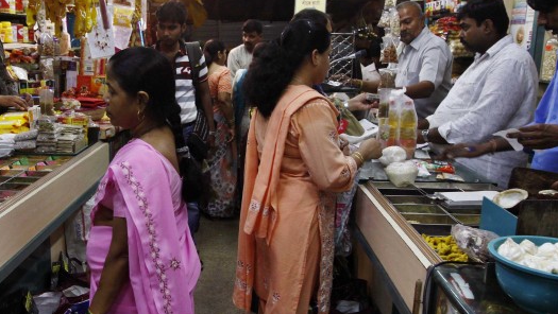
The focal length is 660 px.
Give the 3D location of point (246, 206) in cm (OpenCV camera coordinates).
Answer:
(-16, 23, 308)

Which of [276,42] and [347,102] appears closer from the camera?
[276,42]

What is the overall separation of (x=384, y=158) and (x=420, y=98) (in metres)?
1.91

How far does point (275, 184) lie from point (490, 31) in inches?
68.3

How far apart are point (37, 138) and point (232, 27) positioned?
9395 millimetres

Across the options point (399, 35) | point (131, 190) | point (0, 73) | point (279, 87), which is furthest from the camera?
point (399, 35)

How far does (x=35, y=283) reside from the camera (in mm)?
3370

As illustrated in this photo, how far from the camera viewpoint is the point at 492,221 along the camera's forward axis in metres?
2.08

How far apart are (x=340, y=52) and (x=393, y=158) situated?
610cm

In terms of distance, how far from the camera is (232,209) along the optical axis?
656 centimetres

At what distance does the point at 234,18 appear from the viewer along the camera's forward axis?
12411mm

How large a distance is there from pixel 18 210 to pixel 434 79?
3.32 m

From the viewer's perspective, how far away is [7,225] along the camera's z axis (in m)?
2.38

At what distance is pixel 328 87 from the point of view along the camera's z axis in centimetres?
696

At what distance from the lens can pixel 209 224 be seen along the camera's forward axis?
6339mm

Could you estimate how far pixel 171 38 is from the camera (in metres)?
4.90

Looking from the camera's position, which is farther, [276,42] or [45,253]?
[45,253]

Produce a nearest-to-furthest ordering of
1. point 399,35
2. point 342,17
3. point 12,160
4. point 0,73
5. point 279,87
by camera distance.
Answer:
point 279,87 < point 12,160 < point 0,73 < point 399,35 < point 342,17

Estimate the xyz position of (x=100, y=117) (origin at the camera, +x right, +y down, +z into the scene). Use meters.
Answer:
(-1.25, -0.28, 4.50)

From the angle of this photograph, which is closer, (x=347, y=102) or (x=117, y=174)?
(x=117, y=174)

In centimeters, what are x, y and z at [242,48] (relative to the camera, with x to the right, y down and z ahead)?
(-40, -112, 703)

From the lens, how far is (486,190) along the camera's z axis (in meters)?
2.92

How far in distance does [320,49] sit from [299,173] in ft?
1.74
